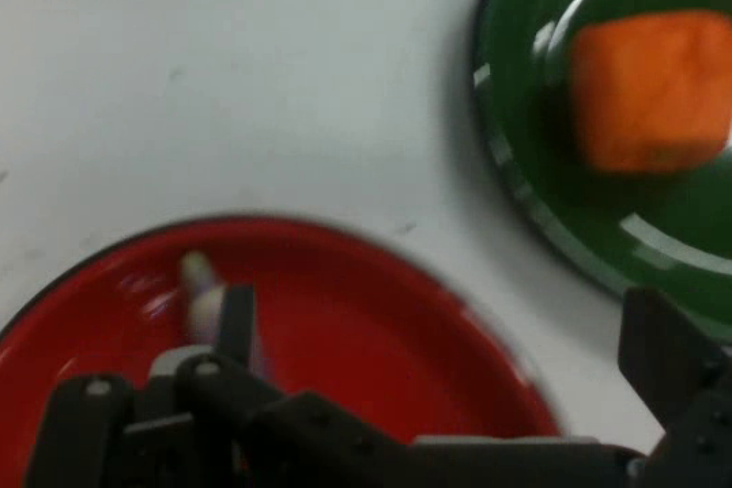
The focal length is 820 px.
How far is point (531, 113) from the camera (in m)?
0.33
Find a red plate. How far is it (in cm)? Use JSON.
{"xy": [361, 330], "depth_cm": 32.5}
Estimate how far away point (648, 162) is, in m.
0.30
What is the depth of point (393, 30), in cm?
36.8
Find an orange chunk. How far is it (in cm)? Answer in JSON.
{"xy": [652, 74], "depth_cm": 28.4}
